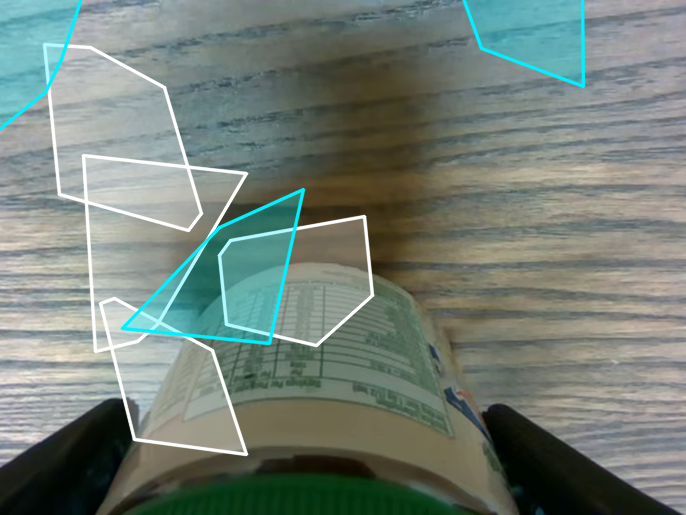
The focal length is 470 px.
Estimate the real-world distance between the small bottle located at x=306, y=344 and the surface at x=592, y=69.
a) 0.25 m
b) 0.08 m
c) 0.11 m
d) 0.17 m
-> b
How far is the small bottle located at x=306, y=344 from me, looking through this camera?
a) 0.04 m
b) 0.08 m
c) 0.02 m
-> b
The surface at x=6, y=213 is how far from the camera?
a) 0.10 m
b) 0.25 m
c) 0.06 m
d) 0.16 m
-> a
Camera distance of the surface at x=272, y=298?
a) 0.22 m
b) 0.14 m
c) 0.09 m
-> c
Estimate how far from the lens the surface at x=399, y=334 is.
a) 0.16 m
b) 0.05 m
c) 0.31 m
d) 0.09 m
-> d
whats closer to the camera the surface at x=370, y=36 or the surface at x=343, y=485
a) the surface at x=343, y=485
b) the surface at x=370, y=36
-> a
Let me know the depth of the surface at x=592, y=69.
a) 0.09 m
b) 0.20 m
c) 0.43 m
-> a
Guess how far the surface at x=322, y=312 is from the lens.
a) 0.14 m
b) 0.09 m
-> b
